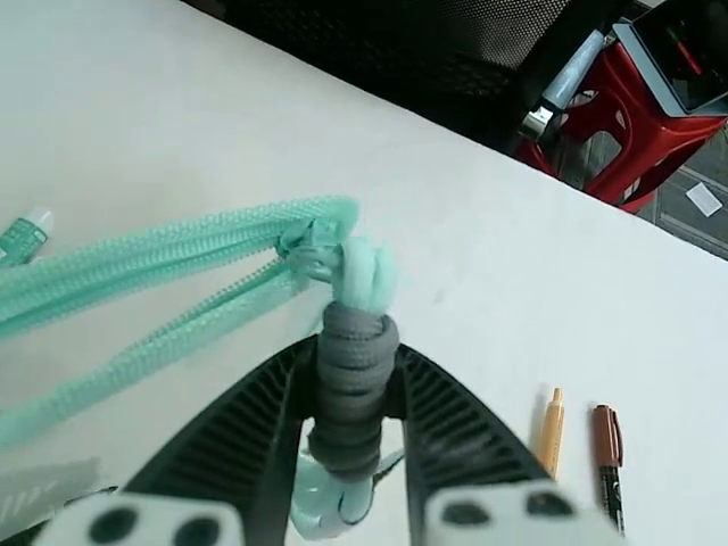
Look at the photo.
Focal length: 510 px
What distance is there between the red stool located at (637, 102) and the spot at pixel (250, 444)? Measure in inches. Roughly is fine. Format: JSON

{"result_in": 47}

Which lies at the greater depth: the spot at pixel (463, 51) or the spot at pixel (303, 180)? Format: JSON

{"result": "spot at pixel (463, 51)"}

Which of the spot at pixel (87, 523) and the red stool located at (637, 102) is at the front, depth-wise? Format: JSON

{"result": "spot at pixel (87, 523)"}

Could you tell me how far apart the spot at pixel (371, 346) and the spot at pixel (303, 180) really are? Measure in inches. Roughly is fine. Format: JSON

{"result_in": 12}

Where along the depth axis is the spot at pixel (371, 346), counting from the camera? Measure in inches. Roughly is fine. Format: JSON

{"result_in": 5}

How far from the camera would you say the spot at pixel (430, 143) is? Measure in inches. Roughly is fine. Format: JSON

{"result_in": 17}

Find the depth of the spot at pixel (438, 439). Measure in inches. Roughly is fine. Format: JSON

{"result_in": 4}

